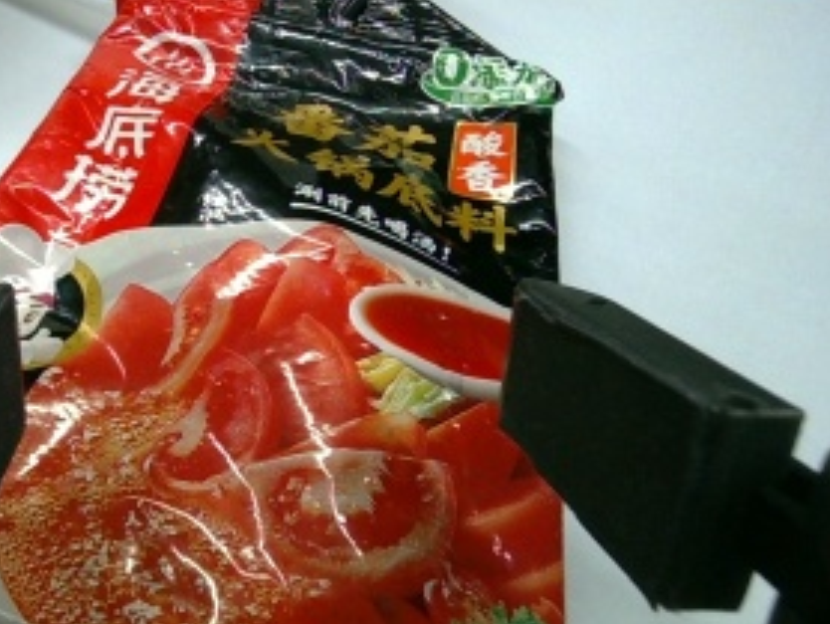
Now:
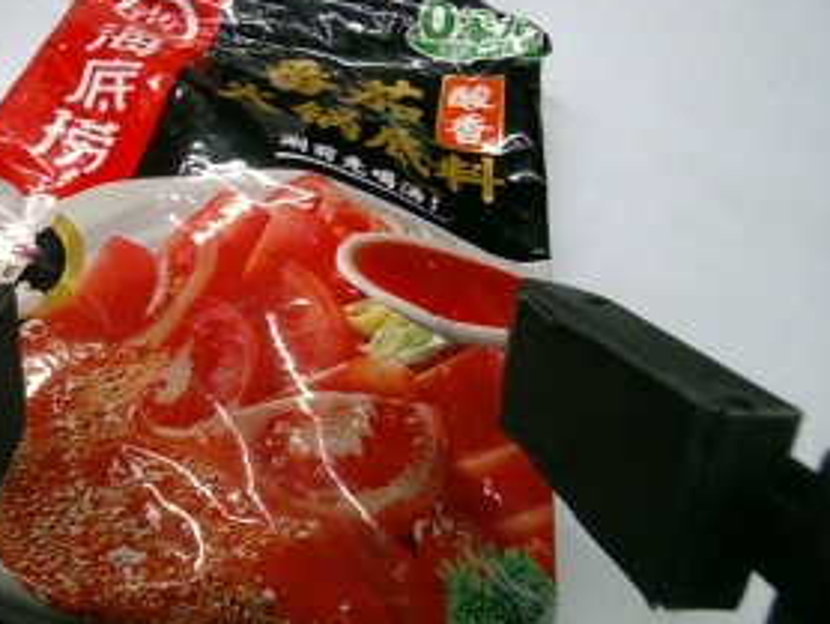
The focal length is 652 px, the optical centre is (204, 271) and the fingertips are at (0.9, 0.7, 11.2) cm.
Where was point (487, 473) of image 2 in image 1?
[497, 530]
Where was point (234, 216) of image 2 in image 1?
[249, 266]
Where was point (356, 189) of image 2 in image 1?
[369, 240]
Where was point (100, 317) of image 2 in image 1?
[117, 366]
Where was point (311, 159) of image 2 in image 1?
[326, 210]
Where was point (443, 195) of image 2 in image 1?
[455, 244]
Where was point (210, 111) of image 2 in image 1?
[226, 160]
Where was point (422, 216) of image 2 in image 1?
[434, 267]
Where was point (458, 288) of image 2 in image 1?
[469, 341]
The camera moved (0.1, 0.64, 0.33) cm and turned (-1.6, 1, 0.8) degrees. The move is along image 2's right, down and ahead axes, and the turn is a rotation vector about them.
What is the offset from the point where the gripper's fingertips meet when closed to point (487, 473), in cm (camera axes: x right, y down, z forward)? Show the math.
In image 1: (497, 530)
Lens distortion: small
With the camera's turn undone = (497, 530) rotated by (1.6, -1, -0.8) degrees = (484, 503)
Disparity in y = 503 - 473 = 30 px
Pixels from centre = 503 - 271 = 232 px
Depth = (focal length * move down - pixels from centre * move ahead) / disparity = (652 * 0.64 - 232 * 0.33) / 30 = (417.28 - 76.56) / 30 = 340.72 / 30 = 11.4 cm
Right of the camera = (x - centre x) * depth / focal length = (487 - 204) * 11.4 / 652 = 4.9 cm
Down from the camera = (y - centre y) * depth / focal length = (473 - 271) * 11.4 / 652 = 3.5 cm
Offset = (right, down, depth) - fingertips = (4.9, 3.5, 11.4) - (0.9, 0.7, 11.2) = (4.0, 2.8, 0.2) cm
Between the fingers? no
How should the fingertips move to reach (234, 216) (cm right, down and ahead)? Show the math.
In image 1: (249, 266)
Lens distortion: small
With the camera's turn undone = (249, 266) rotated by (1.6, -1, -0.8) degrees = (237, 247)
Disparity in y = 247 - 216 = 31 px
Pixels from centre = 247 - 271 = -24 px
Depth = (focal length * move down - pixels from centre * move ahead) / disparity = (652 * 0.64 - (-24) * 0.33) / 31 = (417.28 - (-7.92)) / 31 = 425.2 / 31 = 13.7 cm
Right of the camera = (x - centre x) * depth / focal length = (234 - 204) * 13.7 / 652 = 0.6 cm
Down from the camera = (y - centre y) * depth / focal length = (216 - 271) * 13.7 / 652 = -1.2 cm
Offset = (right, down, depth) - fingertips = (0.6, -1.2, 13.7) - (0.9, 0.7, 11.2) = (-0.3, -1.9, 2.5) cm
Between the fingers? no
